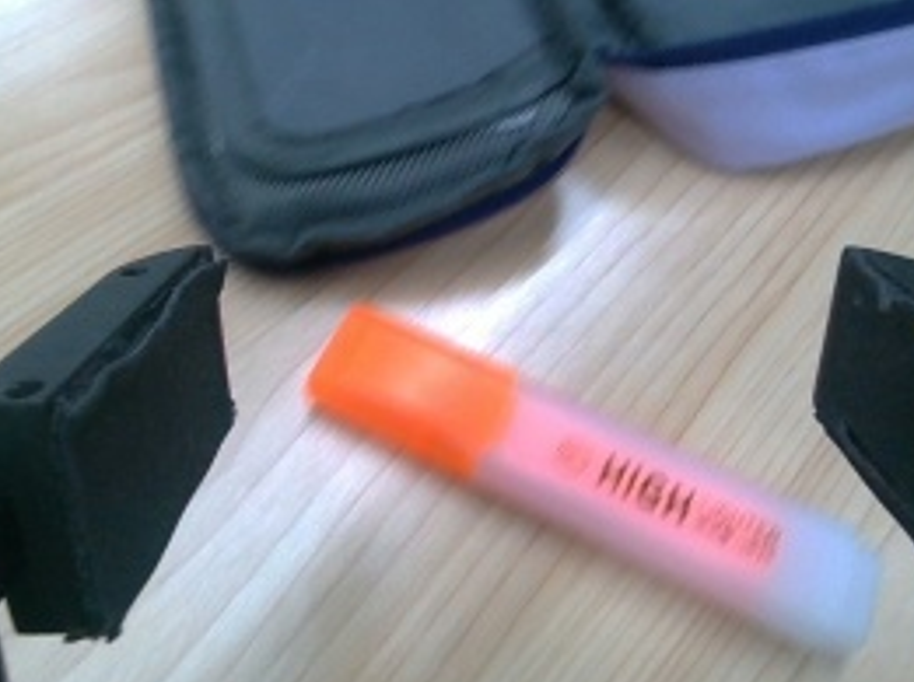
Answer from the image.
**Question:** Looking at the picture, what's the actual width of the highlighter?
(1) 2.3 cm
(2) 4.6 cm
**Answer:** (1)

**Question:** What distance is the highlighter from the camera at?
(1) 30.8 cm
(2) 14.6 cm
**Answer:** (2)

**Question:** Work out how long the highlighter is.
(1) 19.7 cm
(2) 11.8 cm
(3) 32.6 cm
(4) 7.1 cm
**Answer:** (2)

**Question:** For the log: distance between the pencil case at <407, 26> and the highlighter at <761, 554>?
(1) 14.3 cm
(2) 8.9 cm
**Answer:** (1)

